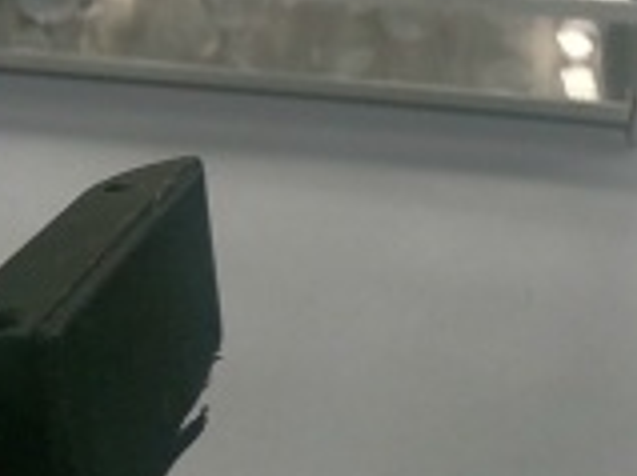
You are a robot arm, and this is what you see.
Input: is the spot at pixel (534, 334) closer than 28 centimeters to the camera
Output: yes
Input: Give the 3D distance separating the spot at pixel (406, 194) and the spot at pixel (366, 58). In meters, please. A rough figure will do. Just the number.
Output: 0.03
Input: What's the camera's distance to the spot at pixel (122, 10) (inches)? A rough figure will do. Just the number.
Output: 9
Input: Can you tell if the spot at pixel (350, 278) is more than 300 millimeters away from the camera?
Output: no
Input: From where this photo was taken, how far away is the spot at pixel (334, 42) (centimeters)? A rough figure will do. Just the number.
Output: 21
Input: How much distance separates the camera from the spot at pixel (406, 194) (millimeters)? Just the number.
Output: 208
